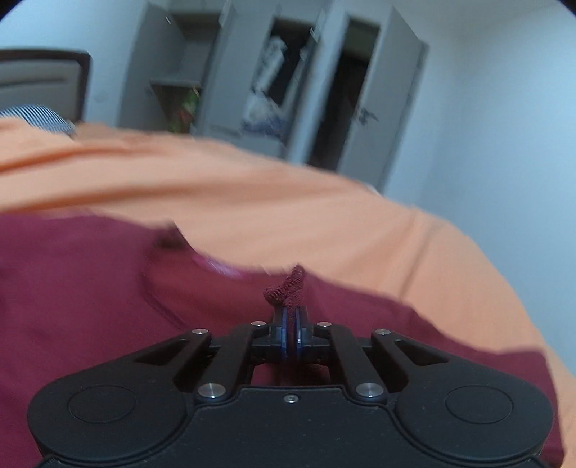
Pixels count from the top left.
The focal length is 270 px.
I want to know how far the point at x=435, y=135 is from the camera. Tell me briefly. Somewhere near 2.24 m.
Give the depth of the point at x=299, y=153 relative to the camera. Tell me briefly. About 2.49 m.
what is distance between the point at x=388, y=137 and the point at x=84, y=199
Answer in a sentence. I'd say 2.45 m.
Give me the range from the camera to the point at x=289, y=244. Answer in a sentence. It's roughly 0.27 m from the lens.
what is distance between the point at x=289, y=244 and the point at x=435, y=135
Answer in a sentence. The distance is about 2.68 m.
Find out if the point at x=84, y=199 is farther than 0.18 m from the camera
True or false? True
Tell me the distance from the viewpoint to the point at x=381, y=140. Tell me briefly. Somewhere near 2.13 m.
